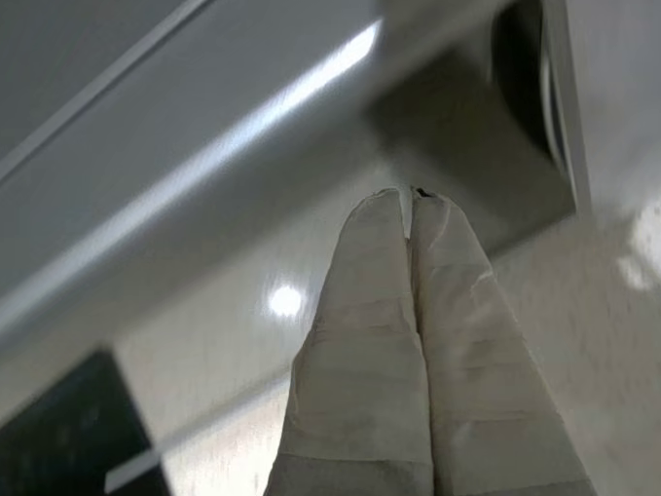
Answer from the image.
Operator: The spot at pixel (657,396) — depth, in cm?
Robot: 33.2
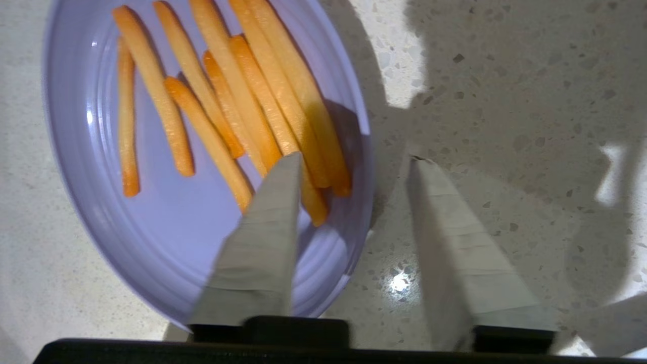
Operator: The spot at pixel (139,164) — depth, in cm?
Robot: 20.4
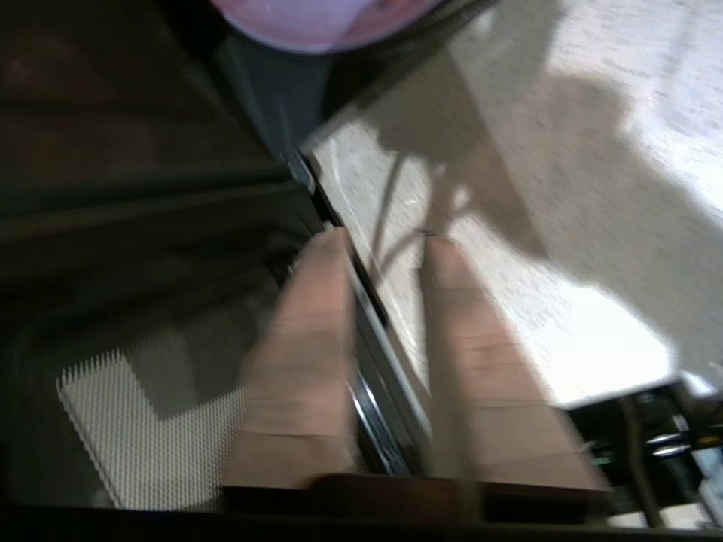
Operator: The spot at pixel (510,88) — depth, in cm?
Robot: 29.0
